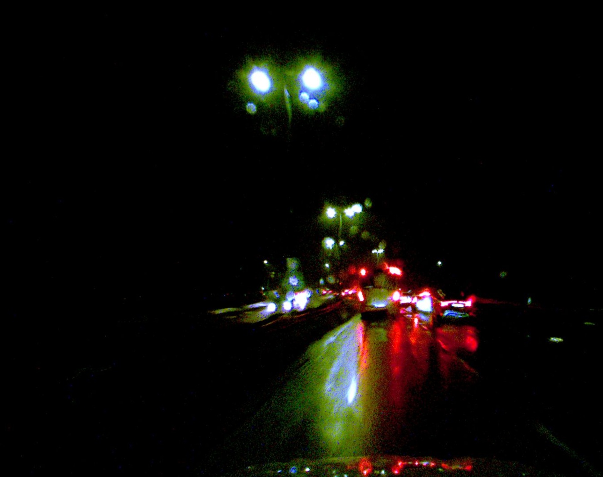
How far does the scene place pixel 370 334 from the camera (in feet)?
86.0

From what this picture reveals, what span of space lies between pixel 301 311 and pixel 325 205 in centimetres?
501

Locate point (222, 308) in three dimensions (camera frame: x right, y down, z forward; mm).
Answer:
(-7163, 6414, 41997)

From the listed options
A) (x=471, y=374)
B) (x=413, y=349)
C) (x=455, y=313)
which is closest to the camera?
(x=471, y=374)

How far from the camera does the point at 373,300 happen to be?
26.5 m

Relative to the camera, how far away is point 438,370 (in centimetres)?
809

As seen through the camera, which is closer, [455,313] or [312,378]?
[312,378]

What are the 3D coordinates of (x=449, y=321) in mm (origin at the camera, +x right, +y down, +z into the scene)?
(6943, 3792, 19576)

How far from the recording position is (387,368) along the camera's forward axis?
845 centimetres

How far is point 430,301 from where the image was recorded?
3245 centimetres

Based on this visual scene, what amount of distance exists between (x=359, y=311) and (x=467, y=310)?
27.3 ft

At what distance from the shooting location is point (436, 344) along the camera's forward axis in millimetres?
12061

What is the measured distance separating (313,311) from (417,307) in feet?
47.8

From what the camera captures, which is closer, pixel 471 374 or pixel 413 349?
pixel 471 374

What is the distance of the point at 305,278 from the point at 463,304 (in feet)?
25.4

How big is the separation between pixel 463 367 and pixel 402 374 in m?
1.46

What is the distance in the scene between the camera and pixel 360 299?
87.7ft

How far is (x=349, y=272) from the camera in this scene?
33276 millimetres

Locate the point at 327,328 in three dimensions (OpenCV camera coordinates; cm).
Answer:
(113, 386, 1902)

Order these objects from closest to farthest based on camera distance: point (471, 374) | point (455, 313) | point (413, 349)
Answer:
point (471, 374)
point (413, 349)
point (455, 313)

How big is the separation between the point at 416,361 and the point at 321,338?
573 cm

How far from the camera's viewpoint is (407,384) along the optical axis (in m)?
6.91
